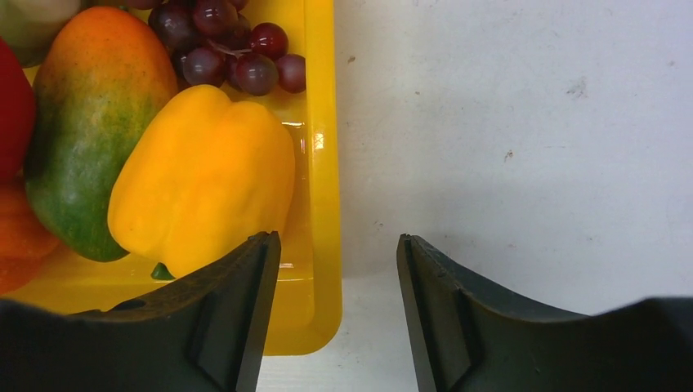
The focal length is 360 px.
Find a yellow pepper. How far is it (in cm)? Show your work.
Location: (203, 188)
Edge pixels: (166, 266), (256, 103)
Span in the image = sqrt((256 - 166)^2 + (266 - 103)^2) = 186 px
True span: about 7.8 cm
Distance = focal length * true span / span in the image = 360 * 7.8 / 186 = 15.1 cm
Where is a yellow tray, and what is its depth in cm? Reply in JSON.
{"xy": [78, 285], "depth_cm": 20.3}
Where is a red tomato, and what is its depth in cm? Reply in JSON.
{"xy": [18, 102], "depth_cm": 13.3}
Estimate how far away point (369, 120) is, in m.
0.206
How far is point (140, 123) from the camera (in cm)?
15.9
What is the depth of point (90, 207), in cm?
16.0
